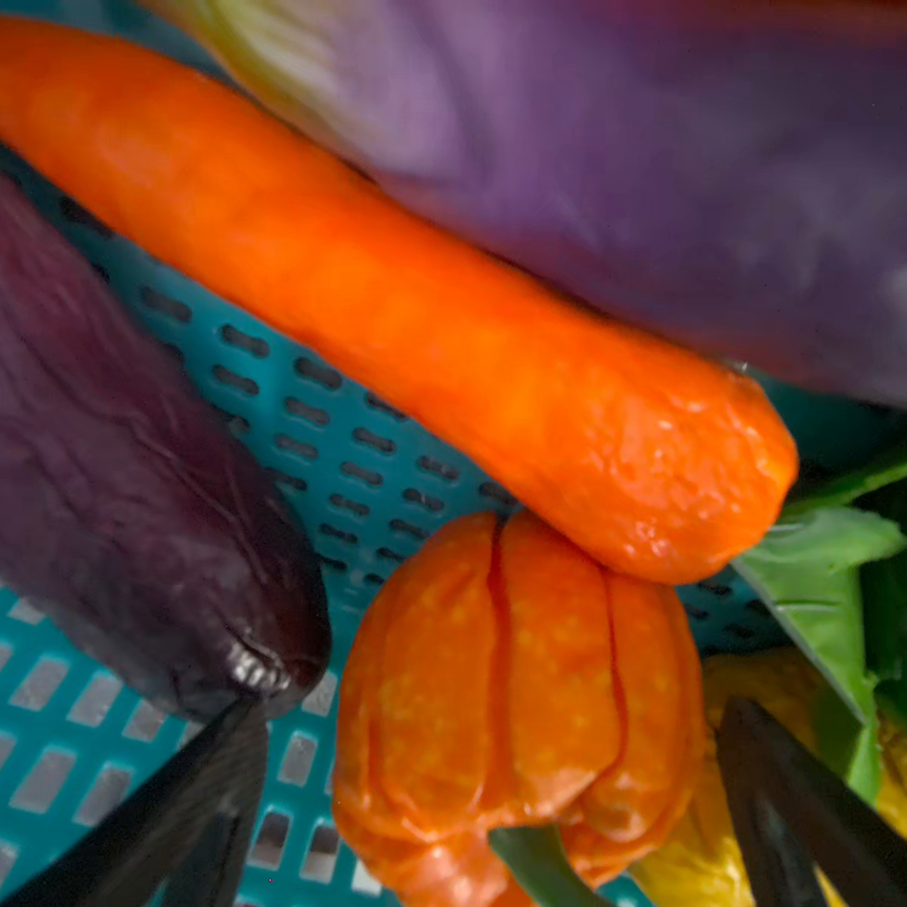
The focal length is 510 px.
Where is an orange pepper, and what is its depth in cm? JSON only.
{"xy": [514, 674], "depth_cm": 7.4}
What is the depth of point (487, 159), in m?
0.056
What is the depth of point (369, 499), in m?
0.117
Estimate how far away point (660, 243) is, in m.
0.058
